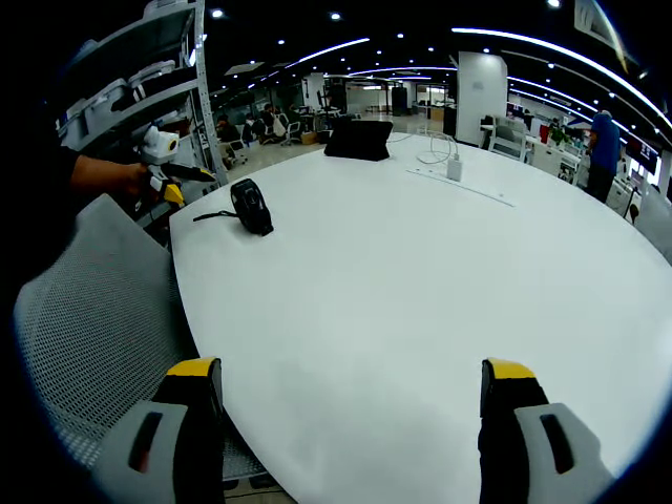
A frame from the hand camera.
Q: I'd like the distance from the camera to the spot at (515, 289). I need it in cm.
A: 21.9
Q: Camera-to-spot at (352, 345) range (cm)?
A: 19.7
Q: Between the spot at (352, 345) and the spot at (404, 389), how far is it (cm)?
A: 6.4
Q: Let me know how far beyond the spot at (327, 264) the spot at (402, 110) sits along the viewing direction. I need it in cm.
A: 491.6
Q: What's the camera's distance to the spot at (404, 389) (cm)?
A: 15.8
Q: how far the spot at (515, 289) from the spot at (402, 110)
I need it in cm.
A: 669.6
